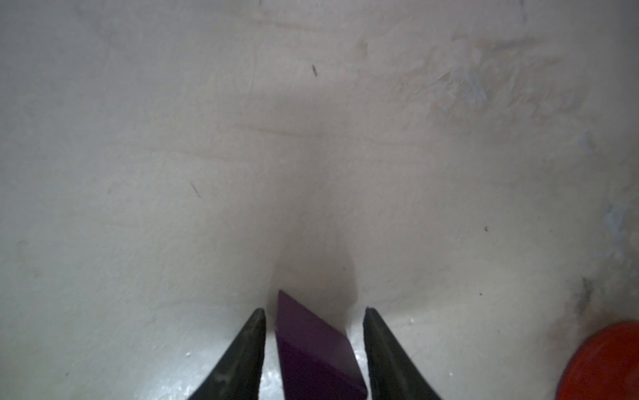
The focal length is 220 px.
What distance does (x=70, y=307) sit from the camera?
0.309ft

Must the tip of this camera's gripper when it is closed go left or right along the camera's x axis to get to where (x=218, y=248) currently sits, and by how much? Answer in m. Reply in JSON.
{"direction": "left", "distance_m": 0.044}

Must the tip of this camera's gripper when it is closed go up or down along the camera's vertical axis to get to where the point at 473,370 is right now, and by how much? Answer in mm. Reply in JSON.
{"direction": "down", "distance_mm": 33}

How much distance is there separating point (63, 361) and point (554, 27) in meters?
0.271

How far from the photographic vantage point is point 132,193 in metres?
0.095

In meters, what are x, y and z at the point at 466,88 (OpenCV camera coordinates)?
(0.074, -0.050, 0.110)

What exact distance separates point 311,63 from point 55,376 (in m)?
0.166

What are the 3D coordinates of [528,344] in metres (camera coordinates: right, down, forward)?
(0.114, 0.073, 0.120)

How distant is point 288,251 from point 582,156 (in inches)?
6.33

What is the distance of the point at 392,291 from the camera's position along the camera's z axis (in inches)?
4.32

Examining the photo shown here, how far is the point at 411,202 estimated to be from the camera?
109mm

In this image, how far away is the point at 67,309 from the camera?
0.094 metres

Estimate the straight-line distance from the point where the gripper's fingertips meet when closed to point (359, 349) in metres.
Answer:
0.030

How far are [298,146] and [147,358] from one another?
0.359ft

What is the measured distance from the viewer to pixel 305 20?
10.0 centimetres

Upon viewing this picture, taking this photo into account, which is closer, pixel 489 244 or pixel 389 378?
pixel 389 378

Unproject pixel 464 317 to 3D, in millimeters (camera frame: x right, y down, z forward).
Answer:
(76, 57, 115)

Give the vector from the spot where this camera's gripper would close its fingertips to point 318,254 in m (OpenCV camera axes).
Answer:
(0.000, -0.026, 0.010)

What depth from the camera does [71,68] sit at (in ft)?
0.297

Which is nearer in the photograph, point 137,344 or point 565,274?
point 137,344

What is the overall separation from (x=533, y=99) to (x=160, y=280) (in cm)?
19.7

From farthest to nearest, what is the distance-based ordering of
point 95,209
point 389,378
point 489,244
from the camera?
point 489,244 → point 95,209 → point 389,378

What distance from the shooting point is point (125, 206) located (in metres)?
0.095

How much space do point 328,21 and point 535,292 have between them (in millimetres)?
165

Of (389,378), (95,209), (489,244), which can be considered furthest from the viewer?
(489,244)

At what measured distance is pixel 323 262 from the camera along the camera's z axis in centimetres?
10.5

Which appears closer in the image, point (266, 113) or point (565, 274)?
point (266, 113)
